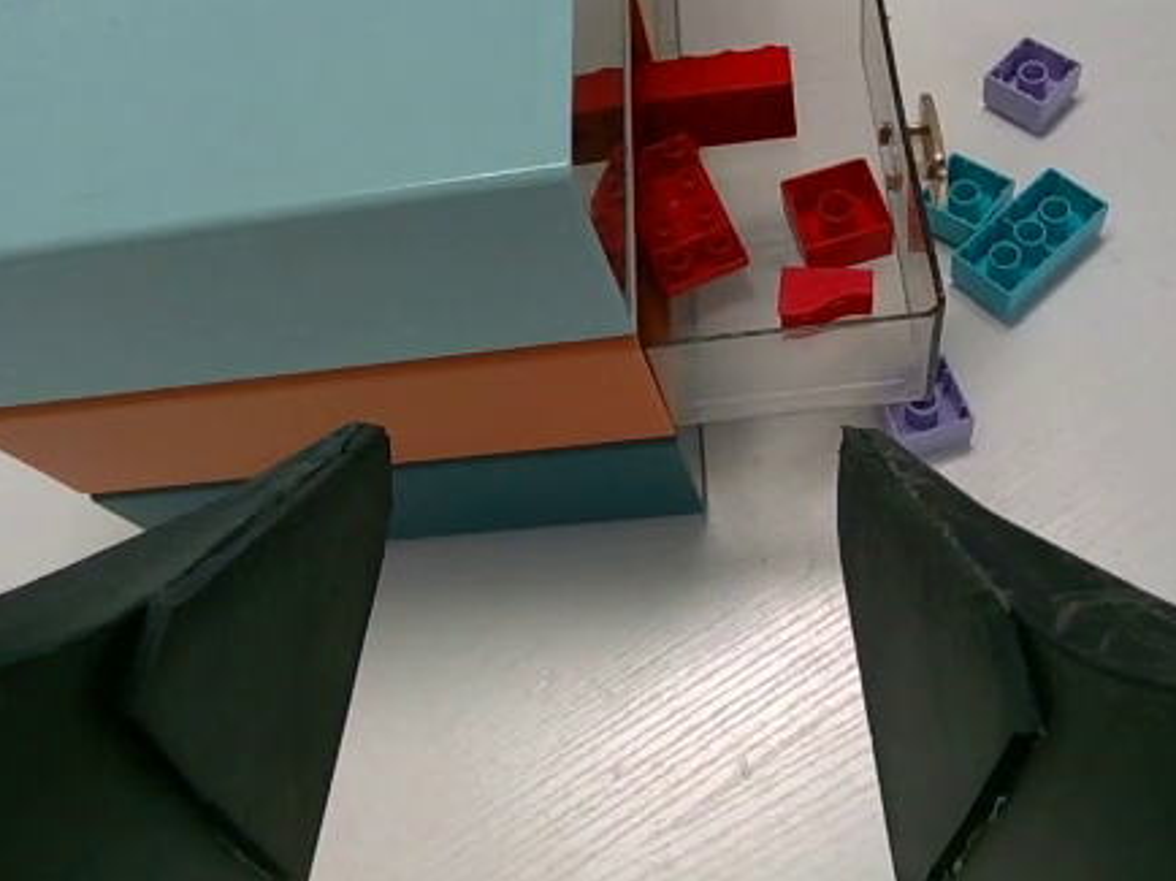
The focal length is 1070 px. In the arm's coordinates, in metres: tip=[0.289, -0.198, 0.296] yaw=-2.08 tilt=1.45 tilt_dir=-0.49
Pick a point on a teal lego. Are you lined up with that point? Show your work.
Teal lego: pixel (1025, 250)
Spot straight below the gripper: (760, 790)
Offset right in the picture: about 0.127 m
Offset up in the picture: about 0.209 m
Picture right, in the arm's axes = (cos(yaw), sin(yaw)) = (cos(-2.08), sin(-2.08)) = (-0.487, -0.873)
Picture up, in the arm's axes = (-sin(yaw), cos(yaw)) = (0.873, -0.487)
Move = offset right * picture right + offset up * picture up = 0.127 * (-0.487, -0.873) + 0.209 * (0.873, -0.487) = (0.121, -0.213) m
Goal = tip + move = (0.289, -0.198) + (0.121, -0.213) = (0.410, -0.411) m
Distance to move = sqrt(0.121^2 + (-0.213)^2) = 0.245 m
Lined up (within 0.02 m)? 0.245 >= 0.02, so no
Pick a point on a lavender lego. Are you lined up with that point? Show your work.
Lavender lego: pixel (1031, 88)
Spot straight below the gripper: (760, 790)
Offset right in the picture: about 0.145 m
Offset up in the picture: about 0.296 m
Picture right, in the arm's axes = (cos(yaw), sin(yaw)) = (cos(-2.08), sin(-2.08)) = (-0.487, -0.873)
Picture up, in the arm's axes = (-sin(yaw), cos(yaw)) = (0.873, -0.487)
Move = offset right * picture right + offset up * picture up = 0.145 * (-0.487, -0.873) + 0.296 * (0.873, -0.487) = (0.188, -0.271) m
Goal = tip + move = (0.289, -0.198) + (0.188, -0.271) = (0.477, -0.469) m
Distance to move = sqrt(0.188^2 + (-0.271)^2) = 0.330 m
Lined up (within 0.02 m)? 0.330 >= 0.02, so no
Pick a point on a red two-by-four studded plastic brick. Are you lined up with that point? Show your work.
Red two-by-four studded plastic brick: pixel (838, 212)
Spot straight below the gripper: (760, 790)
Offset right in the picture: about 0.046 m
Offset up in the picture: about 0.177 m
Picture right, in the arm's axes = (cos(yaw), sin(yaw)) = (cos(-2.08), sin(-2.08)) = (-0.487, -0.873)
Picture up, in the arm's axes = (-sin(yaw), cos(yaw)) = (0.873, -0.487)
Move = offset right * picture right + offset up * picture up = 0.046 * (-0.487, -0.873) + 0.177 * (0.873, -0.487) = (0.132, -0.126) m
Goal = tip + move = (0.289, -0.198) + (0.132, -0.126) = (0.421, -0.324) m
Distance to move = sqrt(0.132^2 + (-0.126)^2) = 0.182 m
Lined up (within 0.02 m)? 0.182 >= 0.02, so no
